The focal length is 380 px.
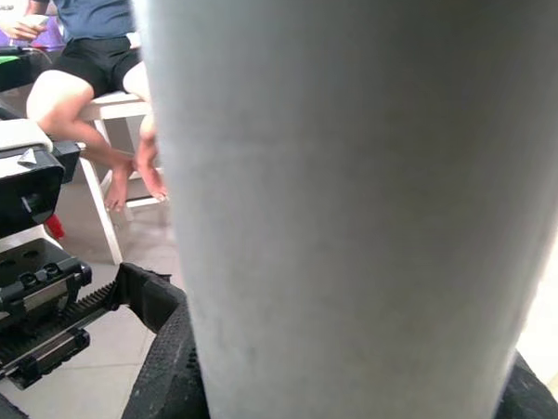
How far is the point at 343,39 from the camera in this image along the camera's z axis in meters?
0.038

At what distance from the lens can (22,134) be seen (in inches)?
5.80

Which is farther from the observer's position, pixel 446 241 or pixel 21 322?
pixel 21 322

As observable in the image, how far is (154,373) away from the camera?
6.4 cm

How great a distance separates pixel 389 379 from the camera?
0.182ft

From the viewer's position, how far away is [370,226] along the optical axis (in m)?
0.046

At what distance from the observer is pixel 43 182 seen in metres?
0.153

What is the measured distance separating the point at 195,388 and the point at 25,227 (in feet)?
0.474

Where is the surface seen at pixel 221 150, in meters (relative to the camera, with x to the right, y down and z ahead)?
(-0.007, -0.007, 0.046)

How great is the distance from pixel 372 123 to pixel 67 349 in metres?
0.185

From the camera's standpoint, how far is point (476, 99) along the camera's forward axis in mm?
40

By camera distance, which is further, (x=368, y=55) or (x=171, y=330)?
(x=171, y=330)

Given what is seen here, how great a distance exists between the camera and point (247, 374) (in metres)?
0.058

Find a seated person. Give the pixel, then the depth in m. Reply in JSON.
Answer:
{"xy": [87, 56], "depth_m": 0.987}

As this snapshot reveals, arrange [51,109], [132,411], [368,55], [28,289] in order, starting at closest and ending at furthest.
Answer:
[368,55], [132,411], [28,289], [51,109]

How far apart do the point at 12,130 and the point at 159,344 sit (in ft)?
0.410

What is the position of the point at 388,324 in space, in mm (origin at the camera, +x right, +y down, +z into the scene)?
(15, 16, 51)

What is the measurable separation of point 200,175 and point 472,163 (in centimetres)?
3.3
